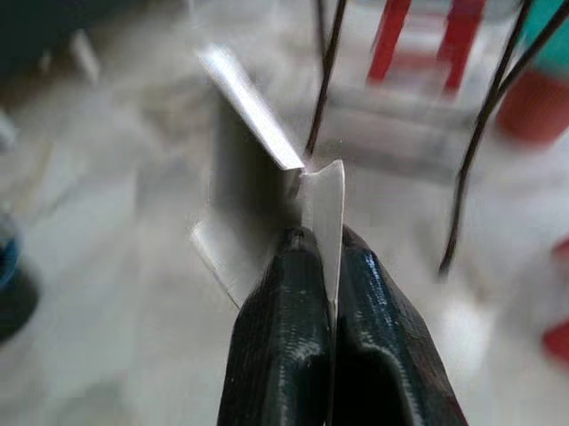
From the viewpoint of this photo, point [66, 318] is eighty-one centimetres away.
Point [27, 343] sits eighty centimetres from the camera.
The straight-line distance between point [27, 343] and point [66, 318] is ten centimetres.
The distance between the lens and point [567, 230] is ninety-two centimetres.
The scene depth at point [512, 391] is seventy-five centimetres.
Relative to the camera, point [104, 381] sits at a depth of seventy-six centimetres.
The Euclidean distance from point [567, 230] to point [104, 381] measures one hundred eighteen centimetres.
